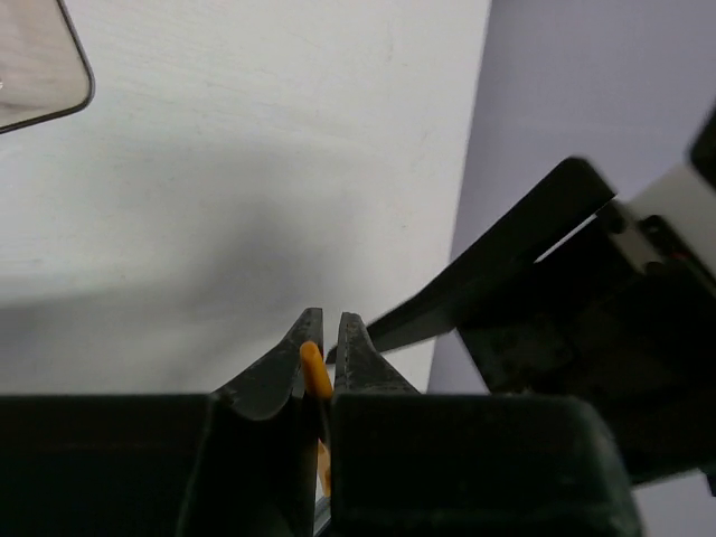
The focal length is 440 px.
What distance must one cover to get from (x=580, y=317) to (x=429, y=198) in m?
0.409

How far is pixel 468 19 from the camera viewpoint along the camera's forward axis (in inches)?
21.51

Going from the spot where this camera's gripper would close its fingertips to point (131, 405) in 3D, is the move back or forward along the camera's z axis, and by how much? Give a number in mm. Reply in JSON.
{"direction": "back", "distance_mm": 115}

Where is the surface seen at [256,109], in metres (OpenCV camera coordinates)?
(-0.059, -0.105, 0.280)

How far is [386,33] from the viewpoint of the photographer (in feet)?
1.285

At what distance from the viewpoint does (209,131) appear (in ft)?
0.831

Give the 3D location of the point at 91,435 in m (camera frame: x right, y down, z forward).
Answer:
(-0.019, 0.012, 0.033)

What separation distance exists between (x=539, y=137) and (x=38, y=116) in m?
0.656

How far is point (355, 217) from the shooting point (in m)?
0.416

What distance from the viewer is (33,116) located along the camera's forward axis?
0.583 ft

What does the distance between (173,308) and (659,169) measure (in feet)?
2.123

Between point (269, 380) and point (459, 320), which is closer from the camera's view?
point (269, 380)

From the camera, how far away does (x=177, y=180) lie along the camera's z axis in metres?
0.243

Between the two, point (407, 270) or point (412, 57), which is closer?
point (412, 57)

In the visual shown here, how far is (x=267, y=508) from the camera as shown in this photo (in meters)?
0.065

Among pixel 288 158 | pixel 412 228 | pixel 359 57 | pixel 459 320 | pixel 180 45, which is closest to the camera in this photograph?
pixel 459 320

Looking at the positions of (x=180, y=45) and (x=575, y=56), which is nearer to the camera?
(x=180, y=45)

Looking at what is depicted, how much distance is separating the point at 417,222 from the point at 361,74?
21.8 centimetres

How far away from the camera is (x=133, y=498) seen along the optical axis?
0.099 ft

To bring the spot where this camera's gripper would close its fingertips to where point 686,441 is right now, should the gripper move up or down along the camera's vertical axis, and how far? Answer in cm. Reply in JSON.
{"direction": "down", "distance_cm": 3.4}

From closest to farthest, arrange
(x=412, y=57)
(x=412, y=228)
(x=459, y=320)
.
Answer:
1. (x=459, y=320)
2. (x=412, y=57)
3. (x=412, y=228)

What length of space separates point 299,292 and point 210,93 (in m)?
0.171

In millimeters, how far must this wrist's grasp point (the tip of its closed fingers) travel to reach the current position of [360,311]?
321

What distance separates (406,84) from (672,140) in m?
0.400

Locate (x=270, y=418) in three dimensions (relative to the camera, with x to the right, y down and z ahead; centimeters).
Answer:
(-1.1, 2.0, 5.9)

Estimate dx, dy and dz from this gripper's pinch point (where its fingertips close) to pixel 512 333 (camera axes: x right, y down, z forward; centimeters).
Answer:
(7.7, 1.0, 4.3)

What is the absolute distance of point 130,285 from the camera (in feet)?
0.762
